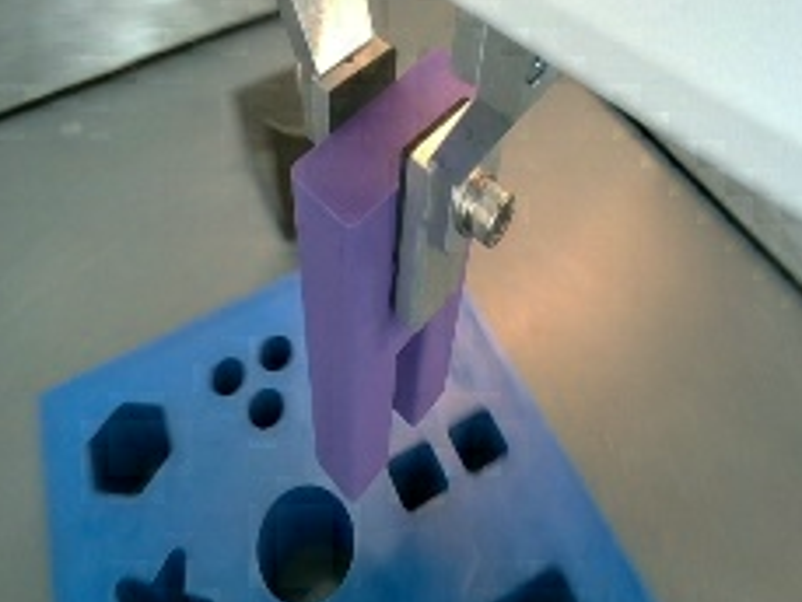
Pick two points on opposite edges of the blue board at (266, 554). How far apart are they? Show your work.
Real span ≈ 24.4 cm
Edge pixels: (53, 570), (608, 529)
Apparent span = √((608 - 53)² + (570 - 529)²) = 557 px
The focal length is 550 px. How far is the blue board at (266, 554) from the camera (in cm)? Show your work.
Distance = focal length × real span / apparent span = 550 × 24.4 / 557 = 24.1 cm
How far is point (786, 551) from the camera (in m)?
0.279
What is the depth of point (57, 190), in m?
0.438
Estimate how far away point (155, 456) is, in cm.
30.3
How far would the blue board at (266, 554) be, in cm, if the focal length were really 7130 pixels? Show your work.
Distance = focal length × real span / apparent span = 7130 × 24.4 / 557 = 312.3 cm
